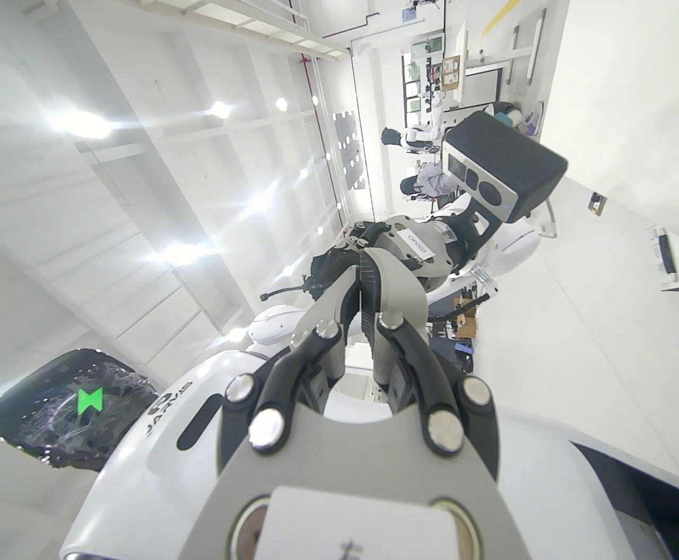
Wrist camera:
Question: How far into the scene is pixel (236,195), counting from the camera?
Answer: 14.3 feet

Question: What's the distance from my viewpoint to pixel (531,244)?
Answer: 0.9 feet

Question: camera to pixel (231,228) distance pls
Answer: 14.3 feet

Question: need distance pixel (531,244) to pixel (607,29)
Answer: 1.0 feet

